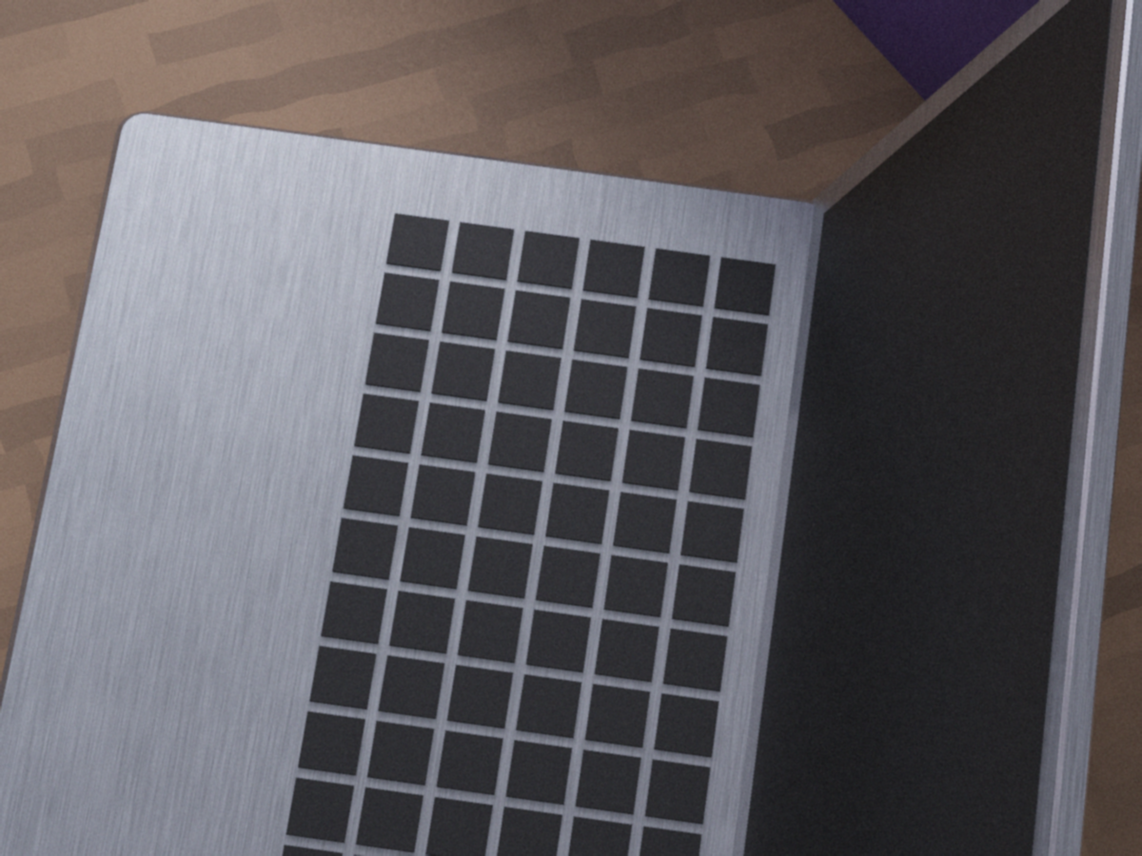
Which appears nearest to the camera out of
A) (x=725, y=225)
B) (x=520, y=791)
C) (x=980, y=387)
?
(x=980, y=387)

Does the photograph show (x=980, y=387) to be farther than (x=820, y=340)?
No

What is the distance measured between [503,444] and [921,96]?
17.1cm

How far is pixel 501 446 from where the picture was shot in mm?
1011

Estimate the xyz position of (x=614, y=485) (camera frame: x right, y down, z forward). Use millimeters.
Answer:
(12, 16, 1009)

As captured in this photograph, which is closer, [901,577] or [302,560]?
[901,577]

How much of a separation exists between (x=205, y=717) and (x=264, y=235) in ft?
0.478

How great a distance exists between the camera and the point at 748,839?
0.960 metres

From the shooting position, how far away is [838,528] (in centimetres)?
95.6

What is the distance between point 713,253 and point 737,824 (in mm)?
170

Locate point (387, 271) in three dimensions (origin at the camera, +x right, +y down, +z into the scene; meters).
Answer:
(-0.053, -0.045, 1.032)

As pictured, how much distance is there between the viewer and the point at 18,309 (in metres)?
1.038

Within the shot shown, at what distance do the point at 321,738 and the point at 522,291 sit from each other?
0.144 meters

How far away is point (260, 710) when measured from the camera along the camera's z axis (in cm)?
98.2

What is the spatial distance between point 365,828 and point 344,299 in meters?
0.157

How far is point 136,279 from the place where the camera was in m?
1.029

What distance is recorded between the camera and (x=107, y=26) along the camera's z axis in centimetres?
107.3

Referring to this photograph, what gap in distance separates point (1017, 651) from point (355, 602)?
0.231 meters

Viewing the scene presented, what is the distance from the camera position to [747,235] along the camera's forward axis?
3.407 feet

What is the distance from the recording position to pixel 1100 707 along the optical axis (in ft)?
3.279

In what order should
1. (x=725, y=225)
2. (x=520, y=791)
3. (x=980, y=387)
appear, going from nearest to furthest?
(x=980, y=387) < (x=520, y=791) < (x=725, y=225)

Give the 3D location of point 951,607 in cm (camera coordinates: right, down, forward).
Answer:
(9.2, 4.4, 87.2)

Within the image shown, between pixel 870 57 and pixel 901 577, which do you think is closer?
pixel 901 577
